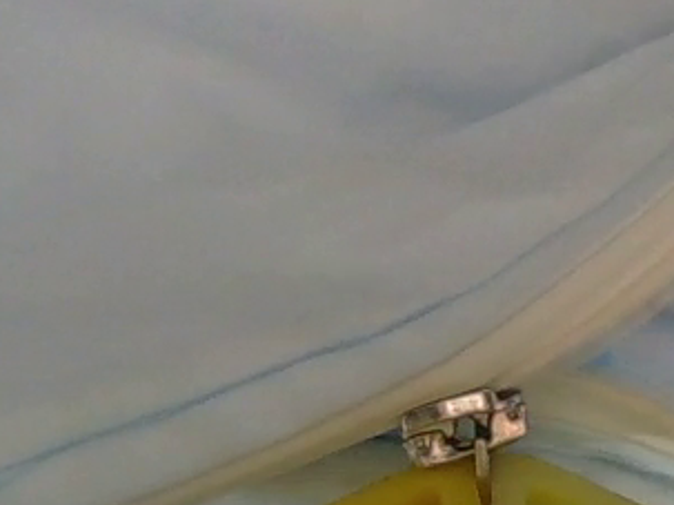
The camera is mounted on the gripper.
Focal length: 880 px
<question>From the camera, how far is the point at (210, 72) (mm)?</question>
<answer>roughly 183 mm</answer>
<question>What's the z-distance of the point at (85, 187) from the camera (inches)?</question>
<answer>roughly 7.0 in</answer>
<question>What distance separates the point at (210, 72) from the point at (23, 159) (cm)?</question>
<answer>roughly 3.9 cm</answer>
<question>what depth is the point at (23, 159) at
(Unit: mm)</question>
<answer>roughly 179 mm</answer>
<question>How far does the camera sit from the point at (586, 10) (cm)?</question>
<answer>roughly 18.9 cm</answer>
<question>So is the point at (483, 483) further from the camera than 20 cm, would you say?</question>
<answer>no</answer>
